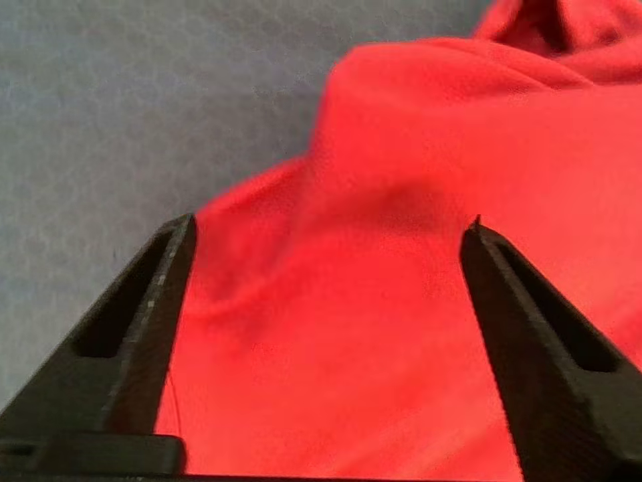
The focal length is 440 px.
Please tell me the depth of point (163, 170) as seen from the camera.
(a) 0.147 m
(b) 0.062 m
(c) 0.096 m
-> a
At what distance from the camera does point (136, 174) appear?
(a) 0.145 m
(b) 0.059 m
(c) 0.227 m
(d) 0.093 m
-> a
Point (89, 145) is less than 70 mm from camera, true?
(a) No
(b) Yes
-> a
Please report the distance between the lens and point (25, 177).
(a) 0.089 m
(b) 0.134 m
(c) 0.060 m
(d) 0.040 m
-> b
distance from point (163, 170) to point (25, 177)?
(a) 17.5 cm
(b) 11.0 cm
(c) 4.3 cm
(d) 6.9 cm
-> c
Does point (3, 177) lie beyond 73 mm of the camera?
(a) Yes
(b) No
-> a
